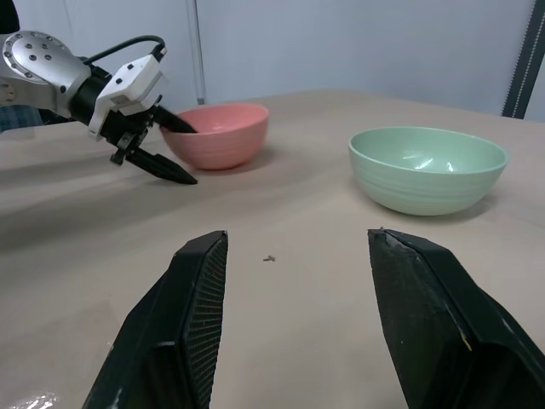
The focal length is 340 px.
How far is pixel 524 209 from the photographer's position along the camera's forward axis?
0.296 metres

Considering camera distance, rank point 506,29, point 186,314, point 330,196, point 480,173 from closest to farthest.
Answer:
point 186,314
point 480,173
point 330,196
point 506,29

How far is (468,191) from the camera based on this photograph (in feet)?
0.815

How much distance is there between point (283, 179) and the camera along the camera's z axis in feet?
1.219

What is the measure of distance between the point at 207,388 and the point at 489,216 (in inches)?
11.64

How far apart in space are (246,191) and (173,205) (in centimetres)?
7.5

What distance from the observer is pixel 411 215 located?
0.951 ft

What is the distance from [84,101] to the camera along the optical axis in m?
0.310

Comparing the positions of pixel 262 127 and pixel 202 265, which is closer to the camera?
pixel 202 265

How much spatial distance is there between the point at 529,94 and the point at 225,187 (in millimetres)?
879

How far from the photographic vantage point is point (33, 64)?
0.968ft

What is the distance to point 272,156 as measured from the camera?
1.423 feet

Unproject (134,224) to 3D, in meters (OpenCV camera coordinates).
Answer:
(-0.118, 0.018, 0.296)

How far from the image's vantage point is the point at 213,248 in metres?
0.084

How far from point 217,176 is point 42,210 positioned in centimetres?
17.7

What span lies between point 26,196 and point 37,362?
240 mm

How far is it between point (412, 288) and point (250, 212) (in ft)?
0.788

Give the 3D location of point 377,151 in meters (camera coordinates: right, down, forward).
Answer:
(0.111, -0.054, 0.337)

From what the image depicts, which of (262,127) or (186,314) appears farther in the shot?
(262,127)

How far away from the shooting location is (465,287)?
0.064 m

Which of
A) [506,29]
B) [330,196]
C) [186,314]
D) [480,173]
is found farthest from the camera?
[506,29]

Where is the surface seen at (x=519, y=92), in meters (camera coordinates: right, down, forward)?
(0.632, -0.282, 0.829)
